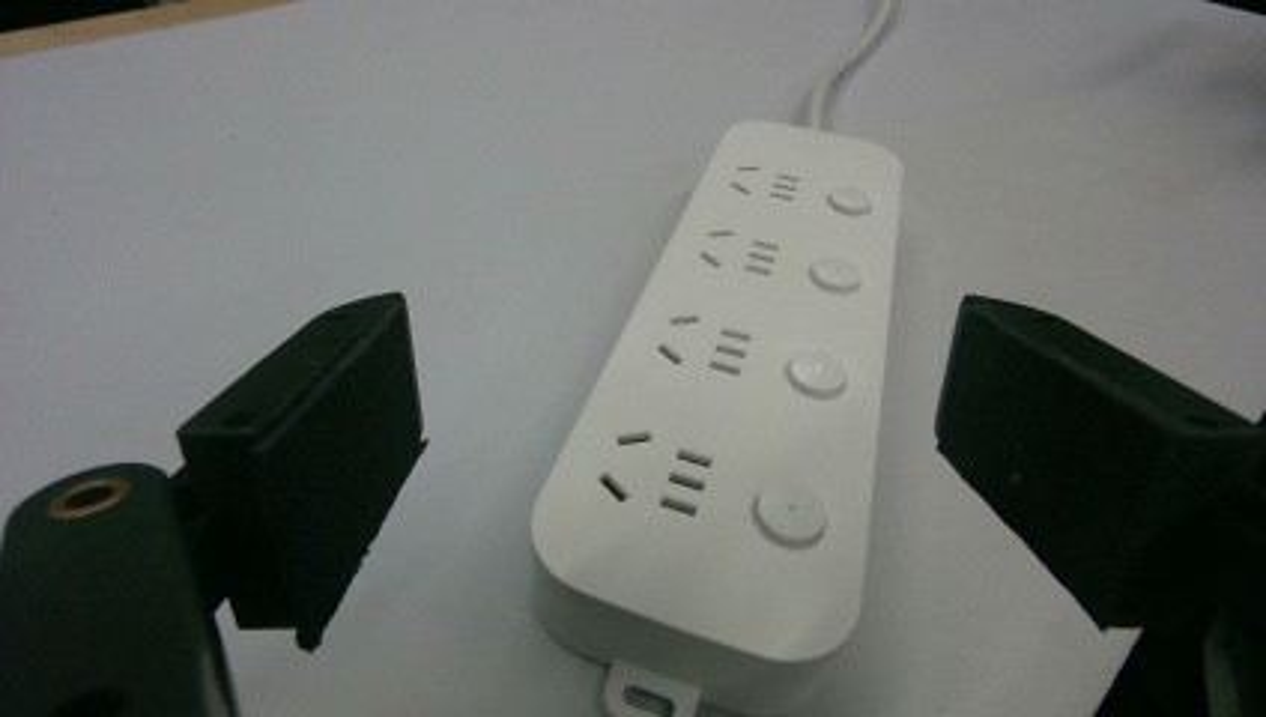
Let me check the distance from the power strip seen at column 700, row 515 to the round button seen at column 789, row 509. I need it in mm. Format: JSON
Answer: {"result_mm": 19}
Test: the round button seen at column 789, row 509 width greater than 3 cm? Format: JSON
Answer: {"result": false}
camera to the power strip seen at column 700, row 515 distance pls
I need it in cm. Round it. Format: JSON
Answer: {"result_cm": 14}
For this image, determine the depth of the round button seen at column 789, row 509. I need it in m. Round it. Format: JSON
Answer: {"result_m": 0.14}
